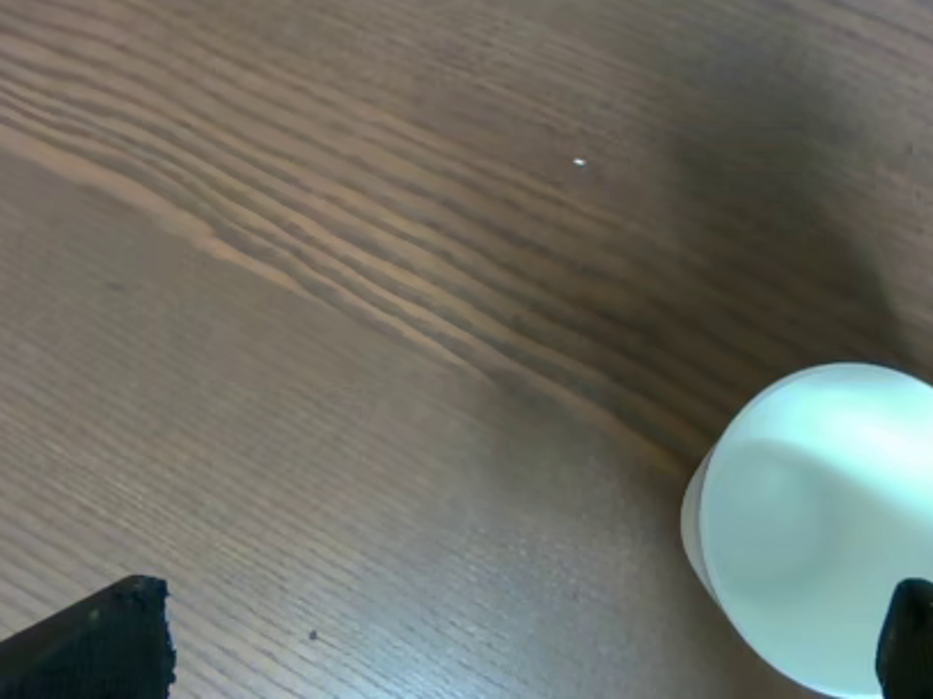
[INFO] end effector tip to the white cup at (853, 496) distance: 19.2 cm
